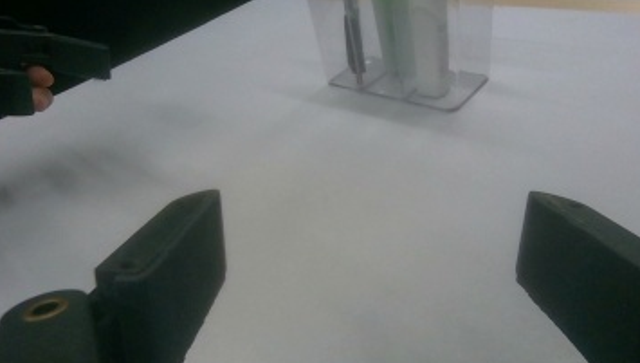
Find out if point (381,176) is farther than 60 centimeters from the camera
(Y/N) N.
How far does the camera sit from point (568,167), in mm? 213 millimeters.
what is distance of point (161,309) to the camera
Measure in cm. 6.8 centimeters.
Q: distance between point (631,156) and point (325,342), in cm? 19.3 centimeters.
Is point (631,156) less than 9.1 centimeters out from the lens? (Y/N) N.
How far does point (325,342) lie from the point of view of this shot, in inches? 6.7 inches.
